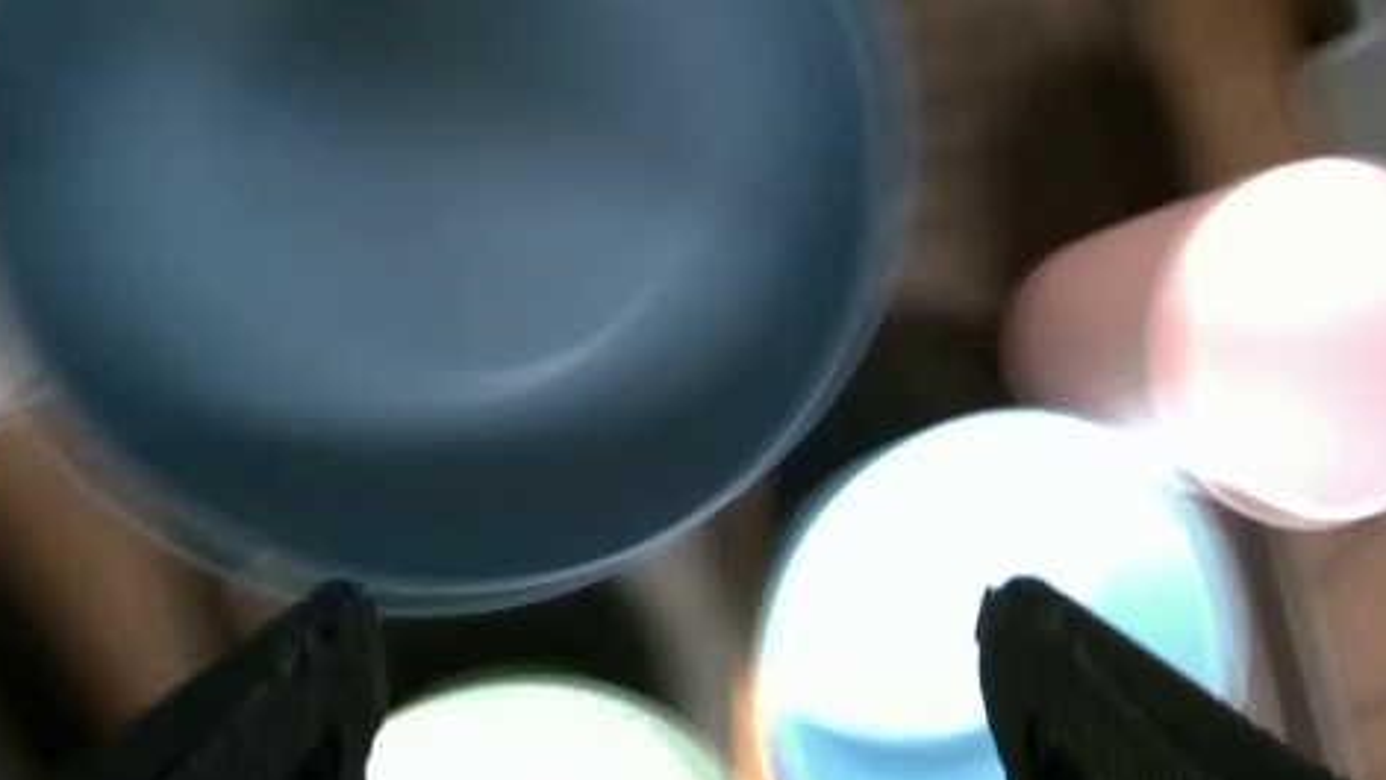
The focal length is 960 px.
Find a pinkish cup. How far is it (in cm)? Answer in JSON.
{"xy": [1266, 322], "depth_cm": 22.9}
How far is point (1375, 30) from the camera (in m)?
0.27
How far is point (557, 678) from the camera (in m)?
0.25
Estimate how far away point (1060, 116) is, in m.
0.29
